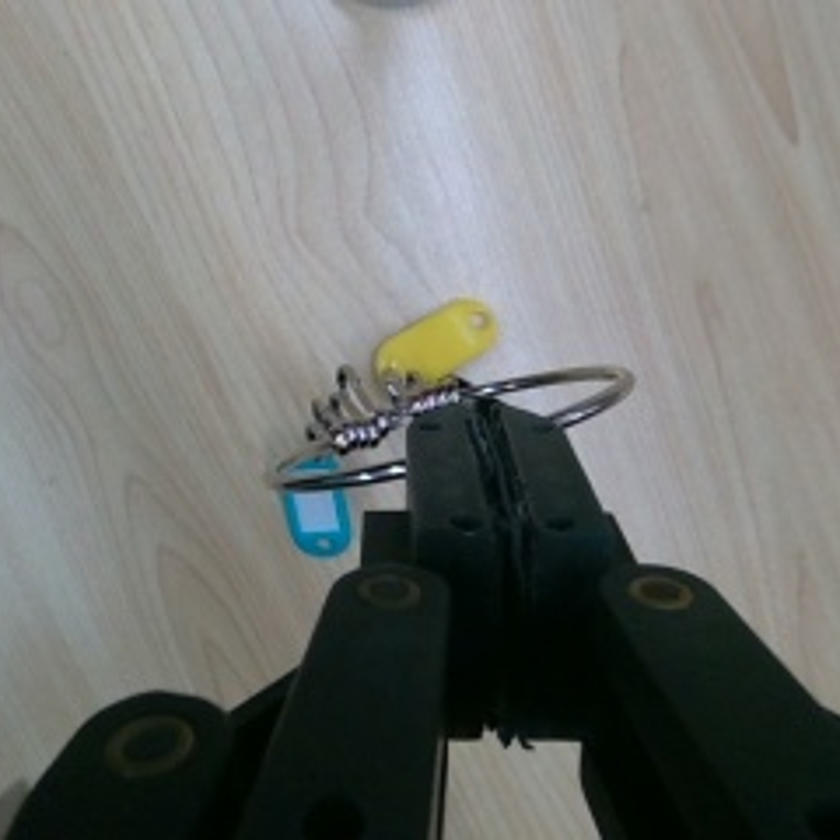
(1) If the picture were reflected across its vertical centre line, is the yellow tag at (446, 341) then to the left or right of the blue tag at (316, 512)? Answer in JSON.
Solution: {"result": "left"}
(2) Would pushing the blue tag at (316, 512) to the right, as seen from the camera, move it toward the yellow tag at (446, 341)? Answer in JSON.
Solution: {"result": "yes"}
